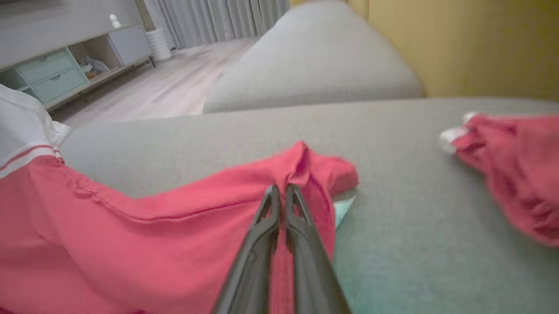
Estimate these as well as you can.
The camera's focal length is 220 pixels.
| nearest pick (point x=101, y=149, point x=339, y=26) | Point x=101, y=149 |
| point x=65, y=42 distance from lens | 190.9 cm |
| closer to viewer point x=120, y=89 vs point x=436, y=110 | Point x=436, y=110 |
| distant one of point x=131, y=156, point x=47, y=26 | Point x=47, y=26 |
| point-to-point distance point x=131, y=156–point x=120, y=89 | 243.7 cm |
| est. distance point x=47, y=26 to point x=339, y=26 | 259.2 cm |
